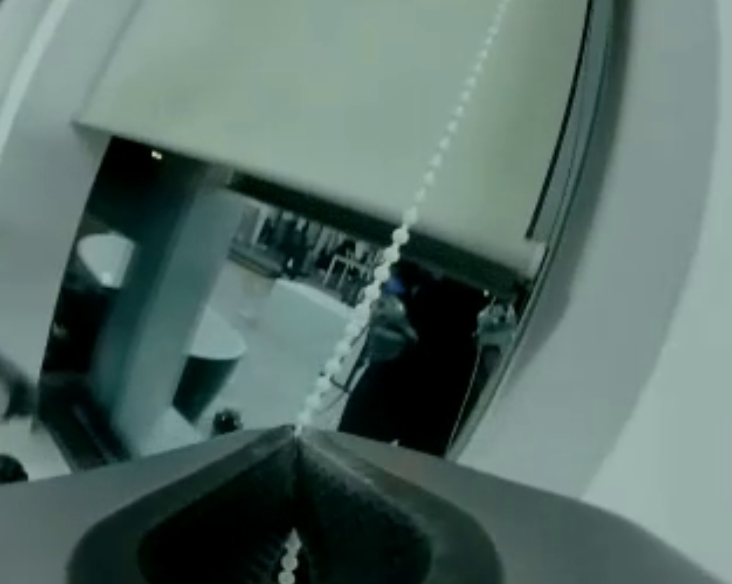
Can you measure point column 52, row 386 to point column 59, row 8?
1) 202.8 cm 2) 140.1 cm 3) 293.6 cm 4) 96.8 cm
=> 4
How far does point column 192, row 57 lie from the point of view of this shot?
1) 35.4 cm 2) 19.6 cm
=> 1
Estimate the true distance between point column 326, row 33 and point column 190, row 393.
1) 147.8 cm 2) 275.2 cm
=> 1
What's the depth of point column 326, row 33 in this frame?
1) 19.9 cm 2) 28.6 cm 3) 41.0 cm
=> 2
Distance of point column 29, row 209 from the lens?
1) 26.6 cm 2) 43.8 cm
=> 2
